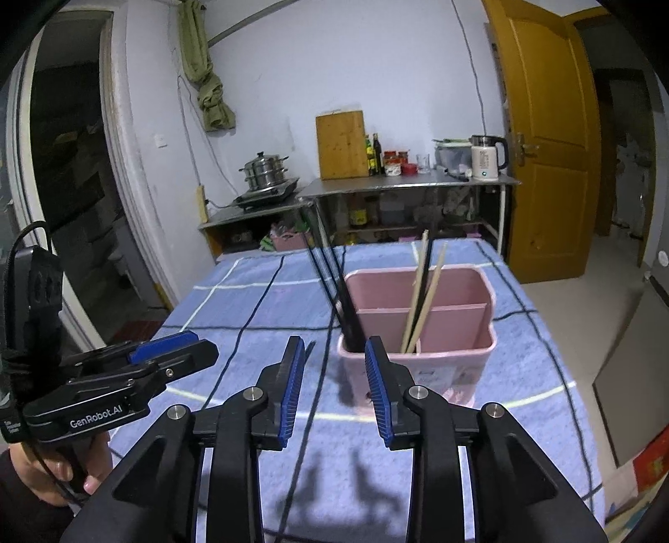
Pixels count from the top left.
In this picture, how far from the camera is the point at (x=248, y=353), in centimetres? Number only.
39.6
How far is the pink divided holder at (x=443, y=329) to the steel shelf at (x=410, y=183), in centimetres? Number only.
109.1
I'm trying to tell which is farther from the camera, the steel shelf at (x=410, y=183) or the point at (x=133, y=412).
steel shelf at (x=410, y=183)
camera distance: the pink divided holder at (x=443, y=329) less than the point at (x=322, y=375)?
yes
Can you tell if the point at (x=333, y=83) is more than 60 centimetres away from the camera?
yes
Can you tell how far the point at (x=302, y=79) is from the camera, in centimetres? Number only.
128.3
